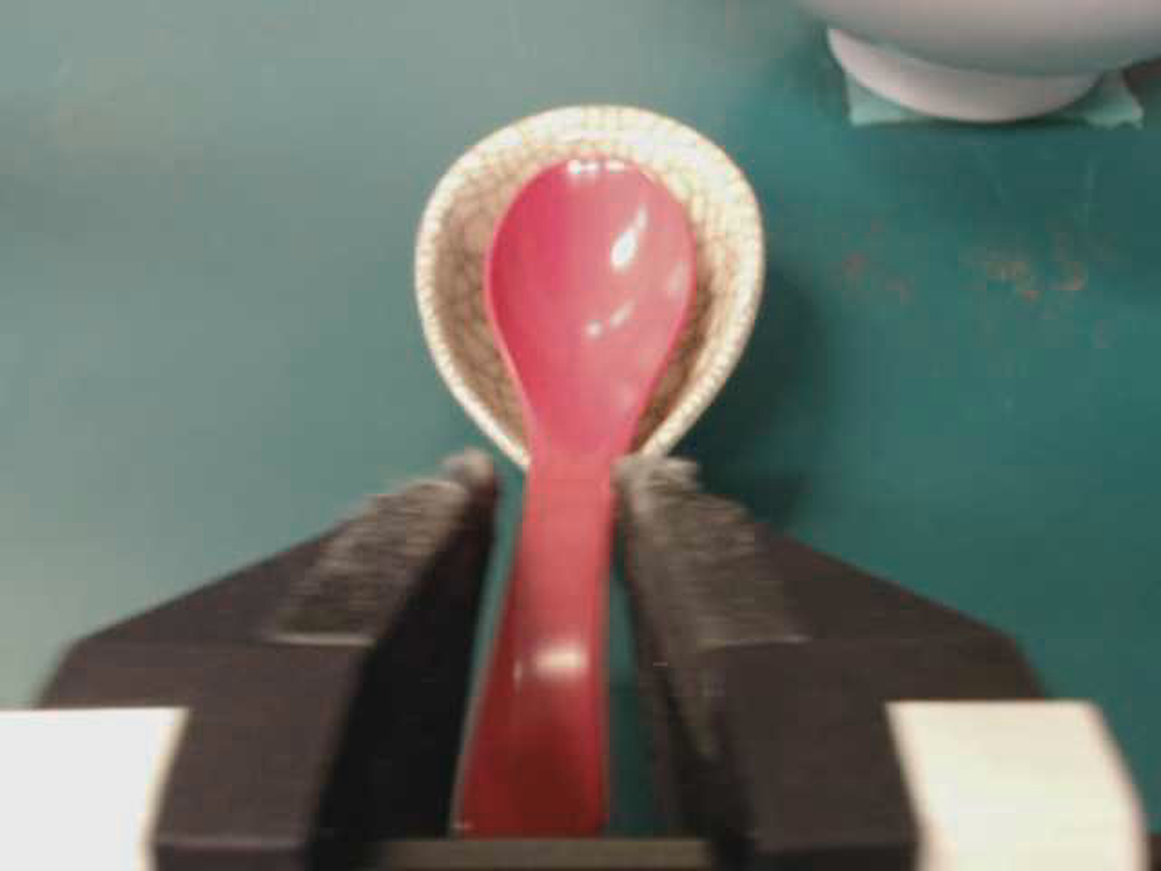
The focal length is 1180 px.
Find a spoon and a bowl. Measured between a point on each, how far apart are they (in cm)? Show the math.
Spoon: pixel (590, 258), depth ≈ 22.4 cm
Bowl: pixel (949, 58), depth ≈ 23.8 cm
Offset across the image ≈ 8.5 cm
Depth offset = 23.8 - 22.4 = 1.4 cm
Straight-line distance = sqrt(offset across the image^2 + depth offset^2) = sqrt(8.5^2 + 1.4^2) = 8.6 cm
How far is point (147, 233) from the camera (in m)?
0.262
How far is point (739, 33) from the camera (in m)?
0.298
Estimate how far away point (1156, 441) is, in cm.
21.2
